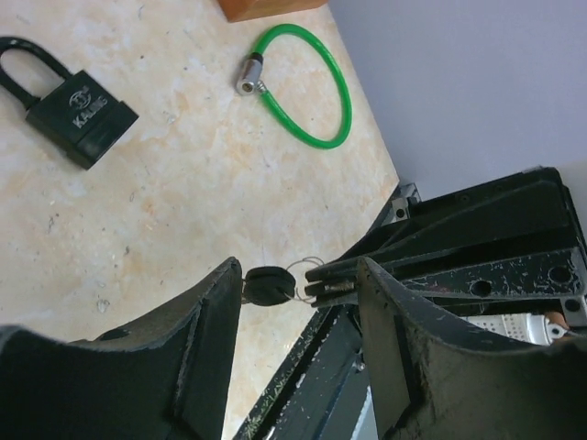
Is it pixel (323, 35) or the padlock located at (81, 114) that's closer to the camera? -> the padlock located at (81, 114)
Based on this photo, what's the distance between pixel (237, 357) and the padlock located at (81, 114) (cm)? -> approximately 23.7 cm
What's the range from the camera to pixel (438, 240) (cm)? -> approximately 17.3 cm
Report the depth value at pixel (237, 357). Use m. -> approximately 0.331 m
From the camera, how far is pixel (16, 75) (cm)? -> approximately 23.6 cm
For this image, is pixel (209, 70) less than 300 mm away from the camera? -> no
